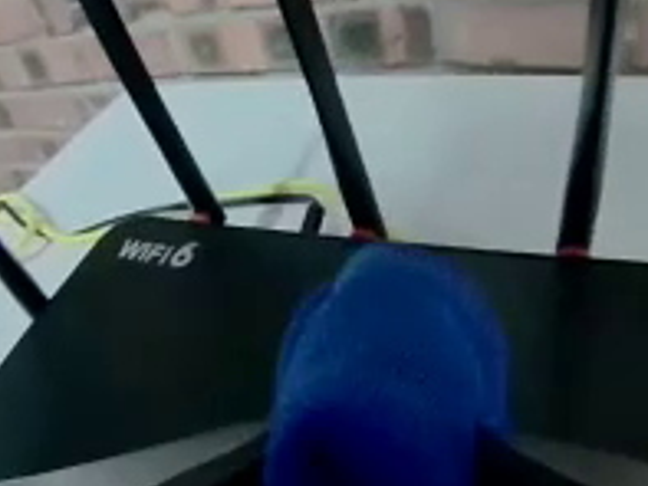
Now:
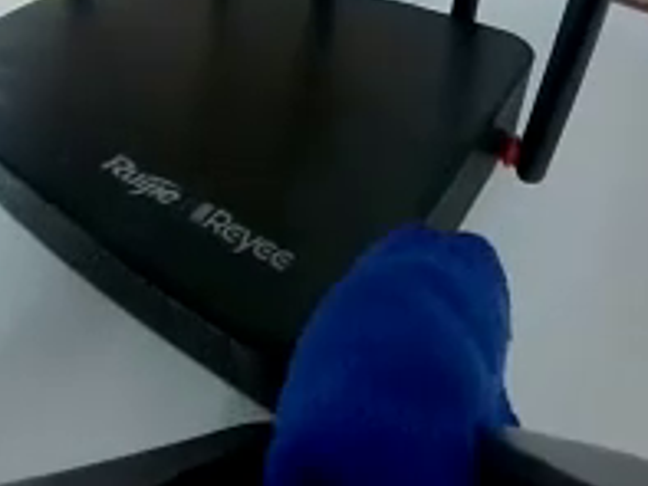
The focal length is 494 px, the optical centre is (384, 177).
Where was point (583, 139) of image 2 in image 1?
out of view
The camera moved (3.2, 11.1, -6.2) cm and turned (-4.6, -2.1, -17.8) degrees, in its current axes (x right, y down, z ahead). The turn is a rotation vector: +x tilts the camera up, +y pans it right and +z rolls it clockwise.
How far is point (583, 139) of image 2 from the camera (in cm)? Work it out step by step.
In image 1: out of view, so can't triangulate
Estimated depth ~ 24.1 cm
